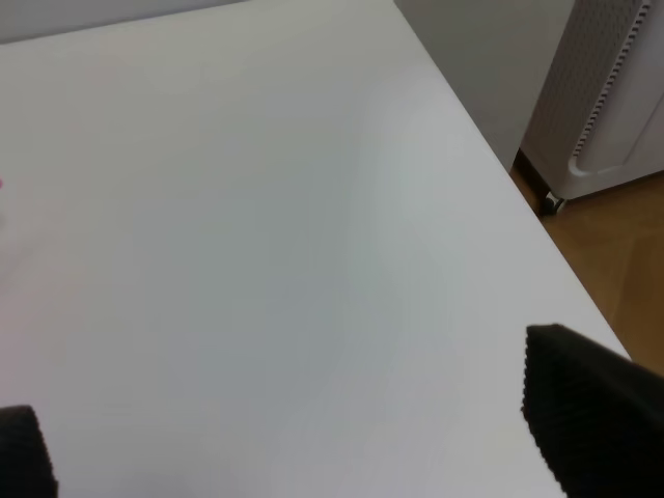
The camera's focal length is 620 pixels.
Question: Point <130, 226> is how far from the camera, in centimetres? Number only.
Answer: 43.4

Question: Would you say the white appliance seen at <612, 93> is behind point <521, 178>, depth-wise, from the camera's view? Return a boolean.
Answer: False

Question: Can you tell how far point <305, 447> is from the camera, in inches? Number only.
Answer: 13.1

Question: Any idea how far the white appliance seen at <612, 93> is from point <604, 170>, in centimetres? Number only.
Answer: 21.6

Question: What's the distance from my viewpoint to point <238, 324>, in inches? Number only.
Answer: 15.0

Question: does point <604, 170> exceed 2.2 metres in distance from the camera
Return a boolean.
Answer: False

